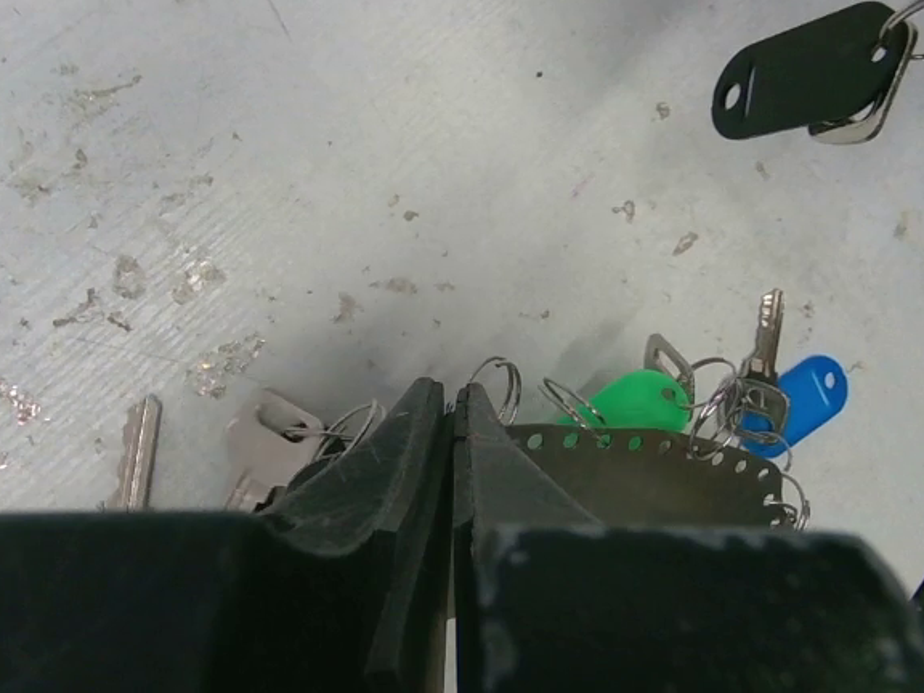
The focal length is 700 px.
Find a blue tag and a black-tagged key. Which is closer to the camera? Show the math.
Blue tag: at (812, 384), depth ≈ 23.6 cm
Black-tagged key: at (812, 74), depth ≈ 13.5 cm
Depths: 13.5 < 23.6
Answer: black-tagged key
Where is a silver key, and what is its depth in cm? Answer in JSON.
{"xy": [137, 424], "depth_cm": 17.4}
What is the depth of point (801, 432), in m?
0.235
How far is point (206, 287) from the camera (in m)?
0.181
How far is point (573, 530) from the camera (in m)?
0.033
